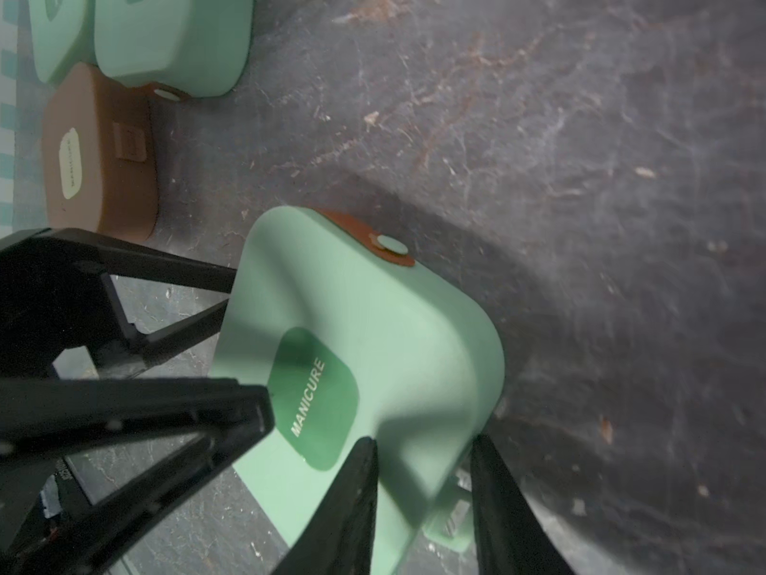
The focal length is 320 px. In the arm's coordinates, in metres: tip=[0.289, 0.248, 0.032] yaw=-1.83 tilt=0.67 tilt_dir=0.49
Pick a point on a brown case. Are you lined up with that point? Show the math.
Brown case: pixel (96, 136)
Going straight down, the gripper lands at: (428, 463)
Error right in the picture: about -0.223 m
Error up in the picture: about 0.129 m
Picture right, in the arm's axes = (cos(yaw), sin(yaw)) = (cos(-1.83), sin(-1.83)) = (-0.256, -0.967)
Picture up, in the arm's axes = (-sin(yaw), cos(yaw)) = (0.967, -0.256)
Move = error right * picture right + error up * picture up = -0.223 * (-0.256, -0.967) + 0.129 * (0.967, -0.256) = (0.182, 0.183) m
Target = tip + move = (0.289, 0.248) + (0.182, 0.183) = (0.471, 0.431) m
Length of the move = sqrt(0.182^2 + 0.183^2) = 0.258 m
Lined up (within 0.02 m)? 0.258 >= 0.02, so no
